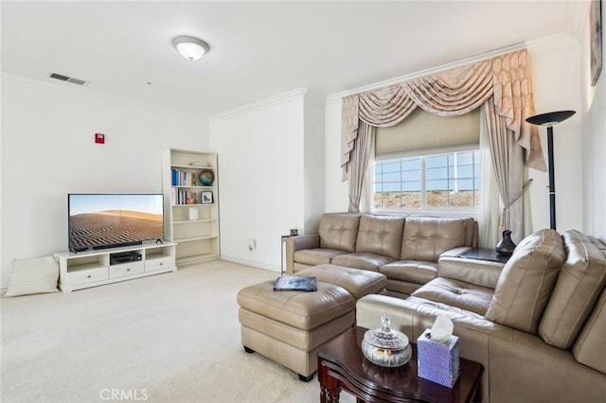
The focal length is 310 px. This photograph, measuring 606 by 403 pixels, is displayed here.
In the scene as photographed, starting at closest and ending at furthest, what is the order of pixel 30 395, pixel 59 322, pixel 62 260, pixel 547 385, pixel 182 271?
pixel 547 385 < pixel 30 395 < pixel 59 322 < pixel 62 260 < pixel 182 271

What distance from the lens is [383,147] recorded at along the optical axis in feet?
13.4

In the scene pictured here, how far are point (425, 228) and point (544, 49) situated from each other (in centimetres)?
204

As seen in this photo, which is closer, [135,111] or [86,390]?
[86,390]

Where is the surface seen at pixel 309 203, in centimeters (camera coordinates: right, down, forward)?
(9, 3, 435)

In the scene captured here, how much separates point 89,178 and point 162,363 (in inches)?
131

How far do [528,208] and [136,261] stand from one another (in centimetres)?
475

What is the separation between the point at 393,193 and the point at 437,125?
0.99m

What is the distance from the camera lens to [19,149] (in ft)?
12.2

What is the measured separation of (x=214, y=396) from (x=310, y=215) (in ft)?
9.39

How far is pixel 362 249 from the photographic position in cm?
364

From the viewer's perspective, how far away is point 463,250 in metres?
2.86

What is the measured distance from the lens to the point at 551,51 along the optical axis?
291 centimetres

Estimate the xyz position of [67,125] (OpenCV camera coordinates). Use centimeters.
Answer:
(-314, -102, 409)

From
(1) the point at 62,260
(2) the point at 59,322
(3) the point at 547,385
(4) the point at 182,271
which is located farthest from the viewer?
(4) the point at 182,271

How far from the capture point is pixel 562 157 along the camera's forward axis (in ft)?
9.38

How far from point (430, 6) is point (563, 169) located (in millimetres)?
1957

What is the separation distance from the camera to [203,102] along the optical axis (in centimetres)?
482

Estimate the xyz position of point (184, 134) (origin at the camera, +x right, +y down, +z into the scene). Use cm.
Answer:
(-206, -116, 530)

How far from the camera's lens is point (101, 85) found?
401cm

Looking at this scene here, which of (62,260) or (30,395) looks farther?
(62,260)

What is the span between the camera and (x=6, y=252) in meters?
3.62

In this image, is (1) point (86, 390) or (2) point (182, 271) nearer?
(1) point (86, 390)
